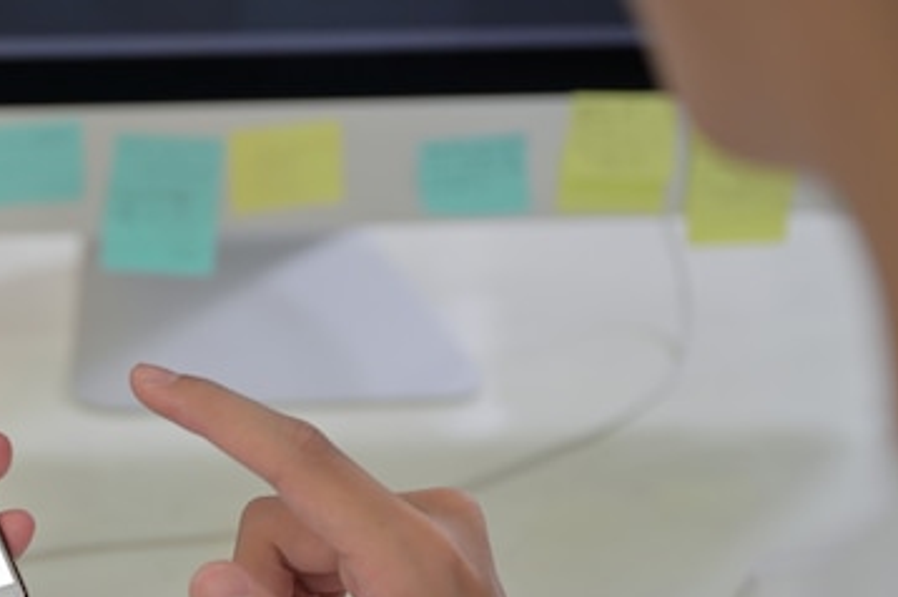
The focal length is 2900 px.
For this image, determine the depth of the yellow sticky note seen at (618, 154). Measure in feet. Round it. 4
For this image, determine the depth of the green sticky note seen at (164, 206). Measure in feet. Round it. 4
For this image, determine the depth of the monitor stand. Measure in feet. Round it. 5
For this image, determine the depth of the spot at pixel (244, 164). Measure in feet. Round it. 4
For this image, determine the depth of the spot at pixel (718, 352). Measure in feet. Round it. 5
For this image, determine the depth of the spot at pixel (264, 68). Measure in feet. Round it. 4
